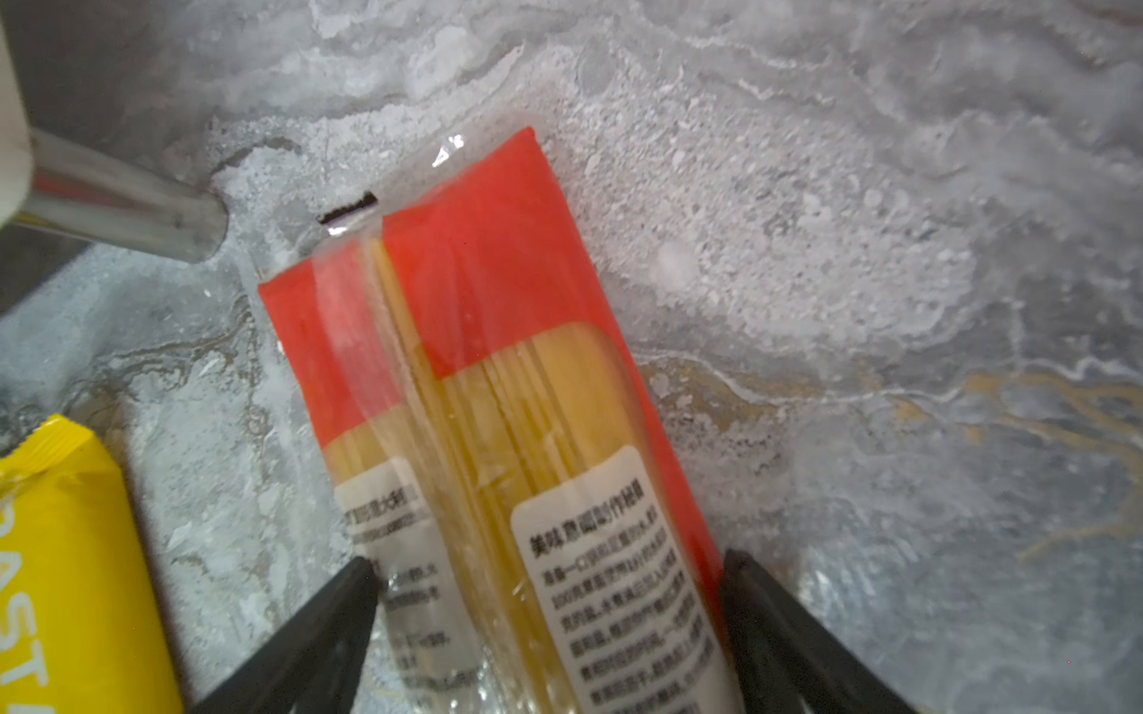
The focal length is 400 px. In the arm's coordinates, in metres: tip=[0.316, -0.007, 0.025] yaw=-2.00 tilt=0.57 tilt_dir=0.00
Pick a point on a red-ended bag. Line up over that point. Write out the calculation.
Red-ended bag: at (483, 278)
Where the gripper would land: (568, 548)
Error right in the image ≈ -0.011 m
Error up in the image ≈ 0.065 m
Image right, in the arm's axes = (cos(yaw), sin(yaw)) = (cos(-2.00), sin(-2.00)) = (-0.416, -0.909)
Image up, in the arm's axes = (-sin(yaw), cos(yaw)) = (0.909, -0.416)
Move = error right * image right + error up * image up = -0.011 * (-0.416, -0.909) + 0.065 * (0.909, -0.416) = (0.064, -0.017) m
Target = tip + move = (0.316, -0.007) + (0.064, -0.017) = (0.380, -0.024) m
Length of the move = sqrt(0.064^2 + (-0.017)^2) = 0.066 m
Already lined up (within 0.02 m)? 0.066 >= 0.02, so no
